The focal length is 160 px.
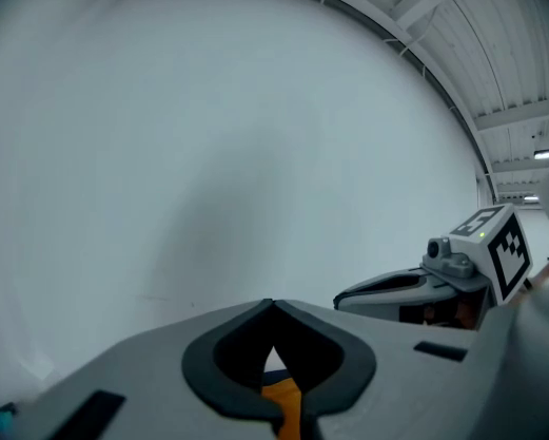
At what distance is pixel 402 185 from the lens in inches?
26.22

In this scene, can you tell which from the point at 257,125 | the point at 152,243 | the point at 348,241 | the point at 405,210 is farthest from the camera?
the point at 405,210

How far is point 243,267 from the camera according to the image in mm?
438

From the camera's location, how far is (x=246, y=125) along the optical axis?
0.452 m

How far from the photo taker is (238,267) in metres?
0.434

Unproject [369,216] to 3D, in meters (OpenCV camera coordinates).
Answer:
(0.380, -0.015, 0.584)

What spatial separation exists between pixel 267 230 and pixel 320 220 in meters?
0.187

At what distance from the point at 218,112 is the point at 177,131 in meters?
0.138

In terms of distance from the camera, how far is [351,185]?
0.563 meters

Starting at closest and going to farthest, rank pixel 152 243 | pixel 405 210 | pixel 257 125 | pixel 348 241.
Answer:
pixel 152 243 → pixel 257 125 → pixel 348 241 → pixel 405 210

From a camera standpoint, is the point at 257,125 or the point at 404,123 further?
the point at 404,123

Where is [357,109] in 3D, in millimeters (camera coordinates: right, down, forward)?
(382, -510, 603)

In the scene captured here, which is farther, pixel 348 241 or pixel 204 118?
pixel 348 241

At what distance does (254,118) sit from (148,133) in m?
0.330

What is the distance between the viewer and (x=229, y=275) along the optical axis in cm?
42.5

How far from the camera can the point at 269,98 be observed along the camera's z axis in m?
0.479

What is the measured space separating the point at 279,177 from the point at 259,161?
0.077 meters

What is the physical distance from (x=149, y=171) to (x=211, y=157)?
182 mm

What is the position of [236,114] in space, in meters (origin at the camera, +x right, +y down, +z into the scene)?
(-0.118, -0.334, 0.444)

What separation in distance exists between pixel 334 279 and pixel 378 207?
14.03 inches

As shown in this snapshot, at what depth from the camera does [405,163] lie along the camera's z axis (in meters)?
0.688

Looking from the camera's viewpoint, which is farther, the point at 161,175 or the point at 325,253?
the point at 325,253

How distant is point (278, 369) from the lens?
43.3 cm
